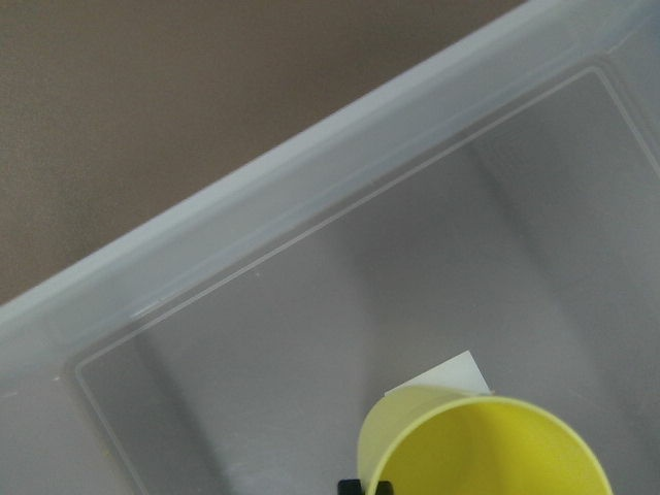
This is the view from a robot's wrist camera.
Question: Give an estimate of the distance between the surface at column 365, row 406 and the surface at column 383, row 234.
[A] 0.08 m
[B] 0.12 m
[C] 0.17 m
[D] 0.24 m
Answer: A

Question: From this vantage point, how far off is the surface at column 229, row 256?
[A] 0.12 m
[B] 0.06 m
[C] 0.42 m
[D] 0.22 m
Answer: D

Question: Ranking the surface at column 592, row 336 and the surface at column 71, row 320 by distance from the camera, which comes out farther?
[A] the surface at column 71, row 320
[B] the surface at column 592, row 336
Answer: B

